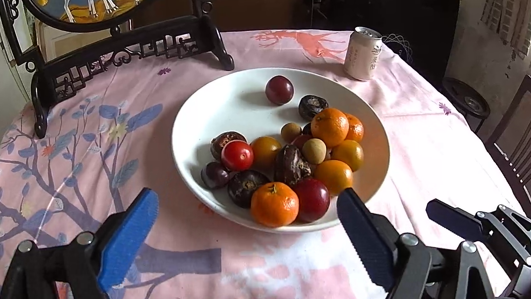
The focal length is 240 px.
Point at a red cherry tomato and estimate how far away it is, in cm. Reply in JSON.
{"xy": [238, 155], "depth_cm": 22.5}
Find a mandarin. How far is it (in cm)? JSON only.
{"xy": [275, 204], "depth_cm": 17.1}
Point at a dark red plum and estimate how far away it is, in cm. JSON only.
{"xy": [312, 200], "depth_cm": 18.9}
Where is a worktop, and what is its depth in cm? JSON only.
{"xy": [247, 285], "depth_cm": 16.9}
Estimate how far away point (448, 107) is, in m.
0.330
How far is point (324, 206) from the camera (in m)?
0.190
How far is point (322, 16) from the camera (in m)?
0.999
